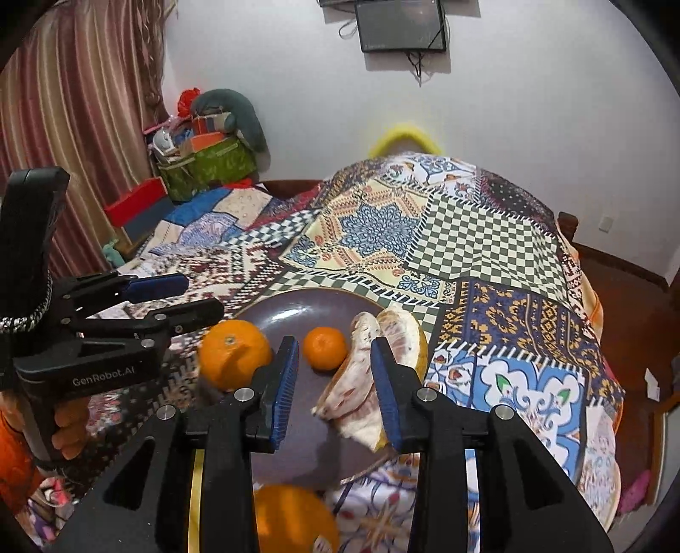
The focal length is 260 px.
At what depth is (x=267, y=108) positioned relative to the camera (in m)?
1.309

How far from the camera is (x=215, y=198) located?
962mm

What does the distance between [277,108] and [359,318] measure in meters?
1.545

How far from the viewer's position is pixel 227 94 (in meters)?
1.187

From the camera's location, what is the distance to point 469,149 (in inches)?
41.51

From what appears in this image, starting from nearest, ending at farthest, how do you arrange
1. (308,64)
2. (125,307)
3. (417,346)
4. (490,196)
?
(417,346) → (125,307) → (490,196) → (308,64)

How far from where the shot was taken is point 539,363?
0.584 ft

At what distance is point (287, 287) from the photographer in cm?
32.2

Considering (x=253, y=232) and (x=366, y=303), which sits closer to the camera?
(x=366, y=303)

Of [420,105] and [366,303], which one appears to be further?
[420,105]

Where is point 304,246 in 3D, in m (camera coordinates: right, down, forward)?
(-0.041, -0.053, 0.390)

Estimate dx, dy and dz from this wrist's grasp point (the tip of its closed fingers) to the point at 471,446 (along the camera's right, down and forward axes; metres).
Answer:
(0.043, 0.015, -0.067)

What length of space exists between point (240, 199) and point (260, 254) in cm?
66.6

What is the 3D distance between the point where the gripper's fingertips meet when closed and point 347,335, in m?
0.114

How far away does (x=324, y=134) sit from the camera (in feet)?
4.340

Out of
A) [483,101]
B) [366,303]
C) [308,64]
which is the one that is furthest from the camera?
[308,64]

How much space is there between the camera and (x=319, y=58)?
99.6cm

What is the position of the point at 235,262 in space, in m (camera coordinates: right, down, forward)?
(-0.136, -0.028, 0.352)

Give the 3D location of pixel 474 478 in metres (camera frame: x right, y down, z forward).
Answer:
(0.103, 0.141, 0.129)

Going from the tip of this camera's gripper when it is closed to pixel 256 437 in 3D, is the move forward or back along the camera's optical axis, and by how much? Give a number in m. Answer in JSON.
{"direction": "back", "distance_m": 0.066}

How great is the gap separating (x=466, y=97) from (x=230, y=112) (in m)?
1.296

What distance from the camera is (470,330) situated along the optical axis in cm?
23.1

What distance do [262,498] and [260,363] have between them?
0.365ft

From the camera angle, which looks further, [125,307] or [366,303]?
[125,307]

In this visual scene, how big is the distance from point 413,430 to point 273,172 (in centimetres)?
180.7

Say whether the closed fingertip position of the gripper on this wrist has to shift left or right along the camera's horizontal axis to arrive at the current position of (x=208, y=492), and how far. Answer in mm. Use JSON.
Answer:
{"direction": "left", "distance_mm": 29}

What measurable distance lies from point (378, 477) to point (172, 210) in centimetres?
118.2
